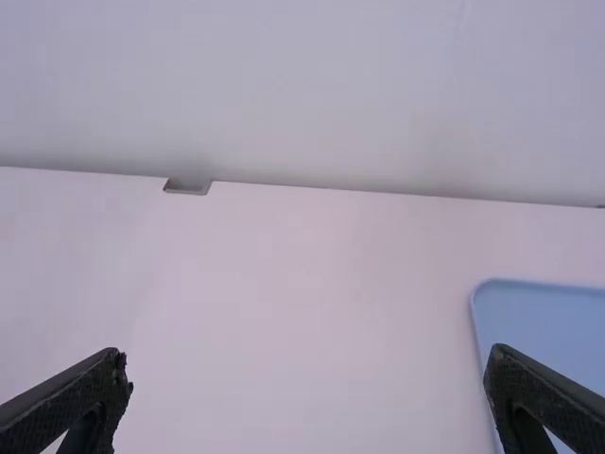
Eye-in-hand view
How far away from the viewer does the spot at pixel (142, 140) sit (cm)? 51.7 centimetres
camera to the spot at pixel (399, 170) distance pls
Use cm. 49.5 centimetres
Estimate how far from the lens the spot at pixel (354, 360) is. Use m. 0.342 metres
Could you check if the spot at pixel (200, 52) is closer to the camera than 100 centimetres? yes
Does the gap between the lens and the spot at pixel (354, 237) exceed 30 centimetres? yes
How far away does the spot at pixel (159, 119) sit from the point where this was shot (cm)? 48.9 centimetres
